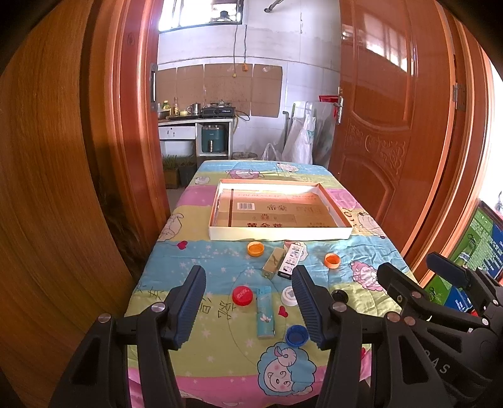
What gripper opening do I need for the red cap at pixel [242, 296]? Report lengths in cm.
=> 3.1 cm
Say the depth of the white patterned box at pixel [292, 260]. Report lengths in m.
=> 0.326 m
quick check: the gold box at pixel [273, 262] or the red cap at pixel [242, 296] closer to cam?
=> the red cap
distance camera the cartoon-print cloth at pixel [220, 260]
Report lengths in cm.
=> 32.9 cm
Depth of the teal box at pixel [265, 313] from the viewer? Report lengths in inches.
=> 9.6 in
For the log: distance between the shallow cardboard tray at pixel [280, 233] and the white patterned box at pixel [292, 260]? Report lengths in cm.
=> 6.4 cm
